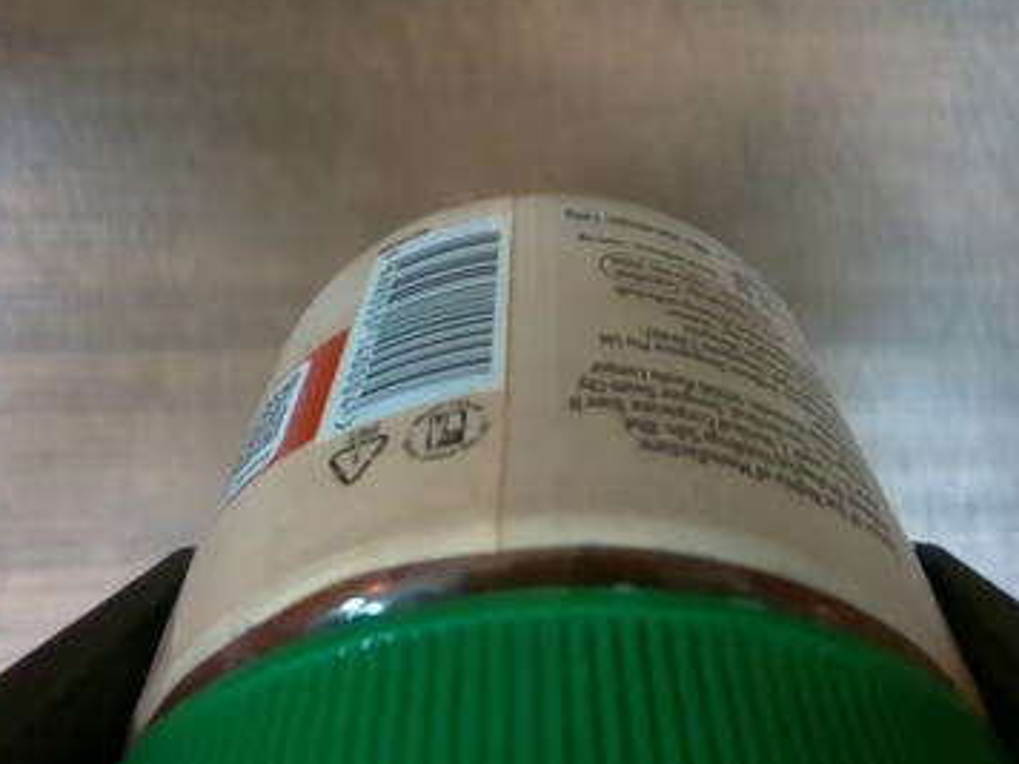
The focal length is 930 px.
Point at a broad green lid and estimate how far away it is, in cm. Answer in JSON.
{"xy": [519, 685], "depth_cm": 5.3}
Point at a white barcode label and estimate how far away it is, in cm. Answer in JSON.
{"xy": [425, 356], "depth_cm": 8.1}
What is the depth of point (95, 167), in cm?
16.0
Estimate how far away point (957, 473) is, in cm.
20.4
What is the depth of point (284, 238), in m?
0.168
